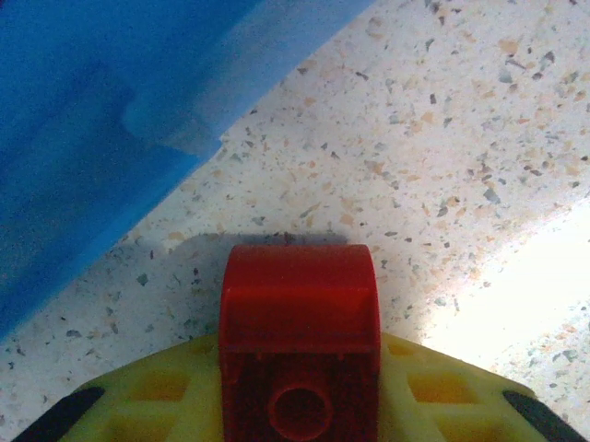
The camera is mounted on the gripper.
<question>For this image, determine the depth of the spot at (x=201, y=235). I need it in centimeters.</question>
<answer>9.1 centimetres</answer>
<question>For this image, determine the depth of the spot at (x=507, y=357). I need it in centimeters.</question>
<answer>9.3 centimetres</answer>
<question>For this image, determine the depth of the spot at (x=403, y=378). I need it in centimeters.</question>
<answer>6.7 centimetres</answer>
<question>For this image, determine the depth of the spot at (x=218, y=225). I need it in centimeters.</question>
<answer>9.0 centimetres</answer>
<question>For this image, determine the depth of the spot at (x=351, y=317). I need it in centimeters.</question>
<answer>7.2 centimetres</answer>
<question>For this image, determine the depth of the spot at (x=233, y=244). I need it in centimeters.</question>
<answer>9.1 centimetres</answer>
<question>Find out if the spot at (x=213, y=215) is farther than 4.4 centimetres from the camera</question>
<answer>yes</answer>
